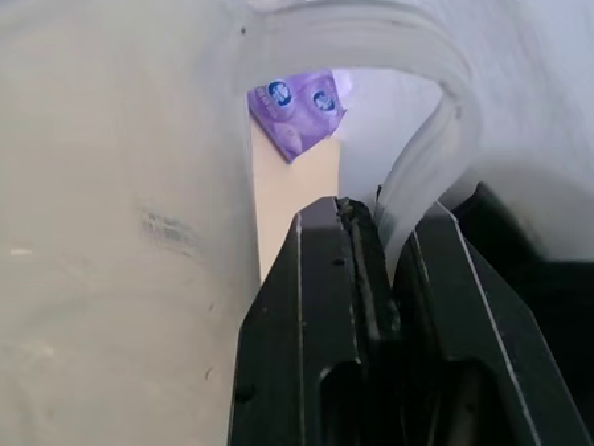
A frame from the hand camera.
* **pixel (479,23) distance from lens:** 0.59 meters
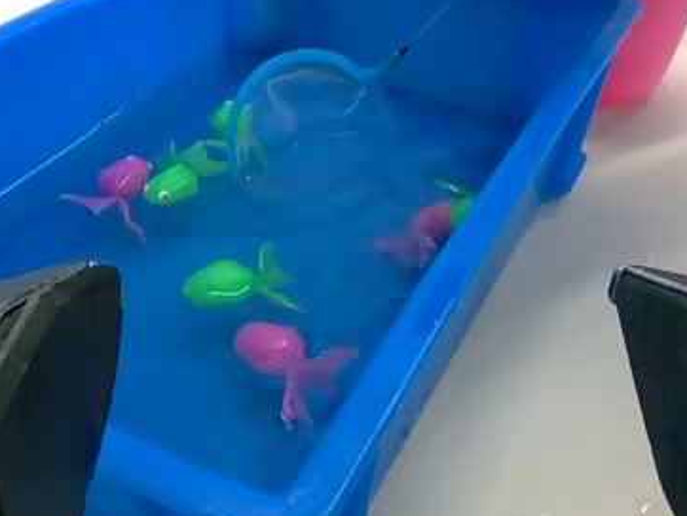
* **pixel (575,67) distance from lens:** 0.28 meters
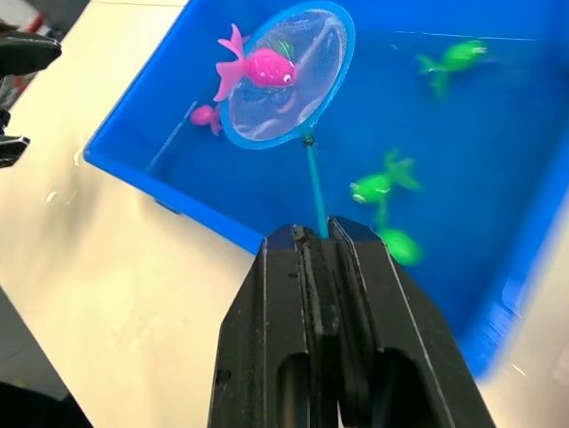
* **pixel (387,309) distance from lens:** 0.06 meters
